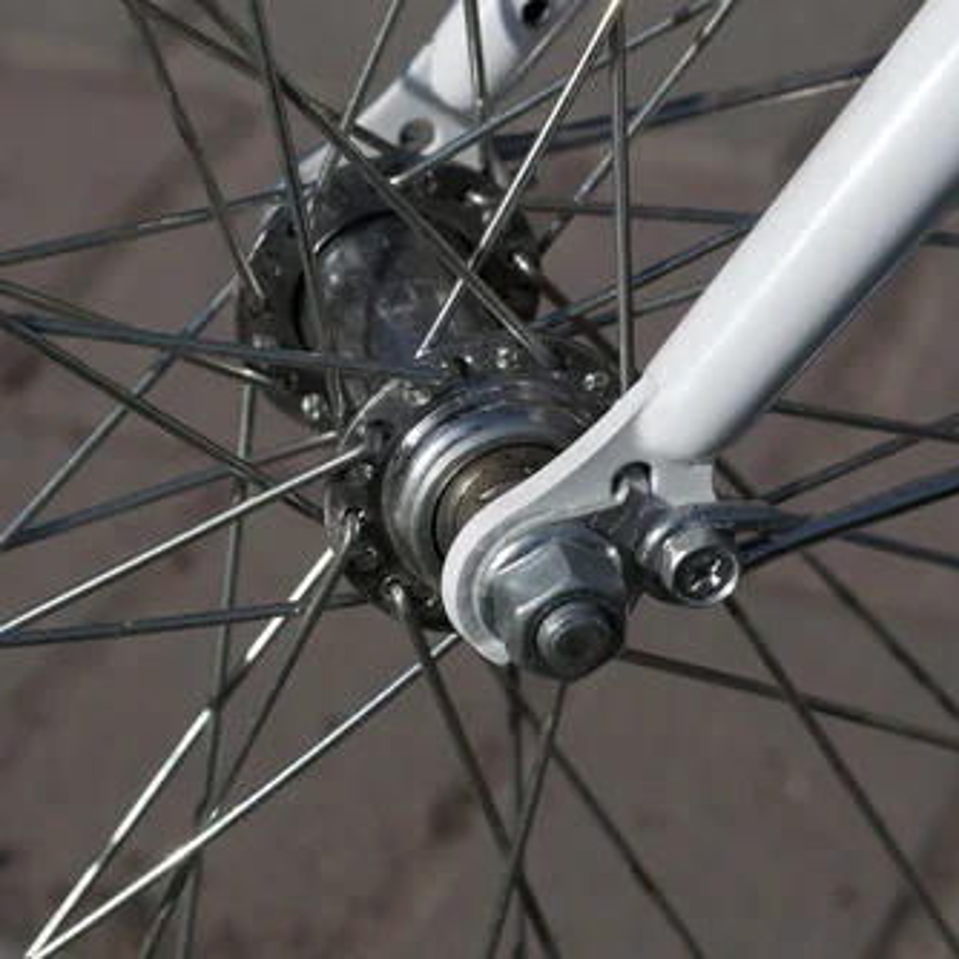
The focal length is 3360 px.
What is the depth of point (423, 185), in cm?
45.4
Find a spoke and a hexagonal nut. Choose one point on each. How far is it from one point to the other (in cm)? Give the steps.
Spoke: pixel (842, 70), depth ≈ 48.2 cm
Hexagonal nut: pixel (558, 601), depth ≈ 40.3 cm
Difference across the image ≈ 8.3 cm
Depth difference = 48.2 - 40.3 = 7.9 cm
Straight-line distance = sqrt(difference across the image^2 + depth difference^2) = sqrt(8.3^2 + 7.9^2) = 11.5 cm
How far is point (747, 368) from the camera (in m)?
0.384
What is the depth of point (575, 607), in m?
0.403
